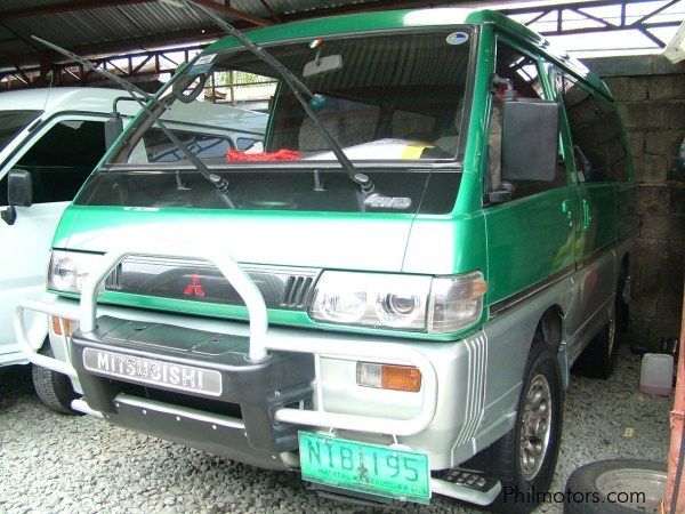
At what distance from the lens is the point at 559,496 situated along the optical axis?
3152 mm

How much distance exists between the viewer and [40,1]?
34.4ft

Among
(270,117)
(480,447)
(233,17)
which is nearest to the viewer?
(480,447)

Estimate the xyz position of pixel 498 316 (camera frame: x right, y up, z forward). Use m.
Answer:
(0.58, -0.22, 2.42)

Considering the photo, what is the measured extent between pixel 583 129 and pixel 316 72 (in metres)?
1.83

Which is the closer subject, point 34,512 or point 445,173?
point 445,173

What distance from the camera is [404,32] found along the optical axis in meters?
2.87

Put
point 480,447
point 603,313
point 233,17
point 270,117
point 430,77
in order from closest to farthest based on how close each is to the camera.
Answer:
point 480,447 → point 430,77 → point 270,117 → point 603,313 → point 233,17

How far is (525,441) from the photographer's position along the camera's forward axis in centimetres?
290

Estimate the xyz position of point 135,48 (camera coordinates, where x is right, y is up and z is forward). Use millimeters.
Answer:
(-3888, 3909, 12164)

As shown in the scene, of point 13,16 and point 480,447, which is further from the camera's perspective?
point 13,16

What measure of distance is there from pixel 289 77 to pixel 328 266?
0.91 m

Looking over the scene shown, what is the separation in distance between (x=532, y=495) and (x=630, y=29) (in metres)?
8.91

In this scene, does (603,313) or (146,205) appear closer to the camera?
(146,205)

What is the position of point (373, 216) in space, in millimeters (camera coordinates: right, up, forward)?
(108, 139, 2225)

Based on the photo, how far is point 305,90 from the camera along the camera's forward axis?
2729 mm

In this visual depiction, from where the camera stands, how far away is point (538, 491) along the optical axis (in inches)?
117

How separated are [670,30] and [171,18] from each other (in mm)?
7923

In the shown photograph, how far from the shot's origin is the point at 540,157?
8.04 ft

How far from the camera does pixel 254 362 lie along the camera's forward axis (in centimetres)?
207

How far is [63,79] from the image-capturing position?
51.1ft

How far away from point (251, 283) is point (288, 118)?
4.77ft

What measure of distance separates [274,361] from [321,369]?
19cm
